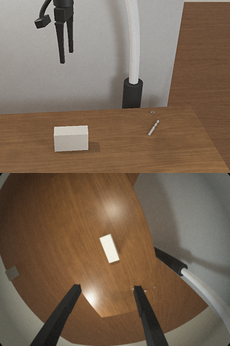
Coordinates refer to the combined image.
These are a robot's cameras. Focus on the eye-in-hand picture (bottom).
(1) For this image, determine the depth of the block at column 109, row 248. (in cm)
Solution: 36.0 centimetres.
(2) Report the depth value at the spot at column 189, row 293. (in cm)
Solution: 170.1 centimetres.
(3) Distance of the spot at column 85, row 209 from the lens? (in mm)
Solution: 368 millimetres.
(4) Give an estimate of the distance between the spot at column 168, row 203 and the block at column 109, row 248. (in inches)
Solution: 23.0 inches.
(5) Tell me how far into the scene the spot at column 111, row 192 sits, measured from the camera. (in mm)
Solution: 341 millimetres.
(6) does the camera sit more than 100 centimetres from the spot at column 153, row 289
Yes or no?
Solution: No.
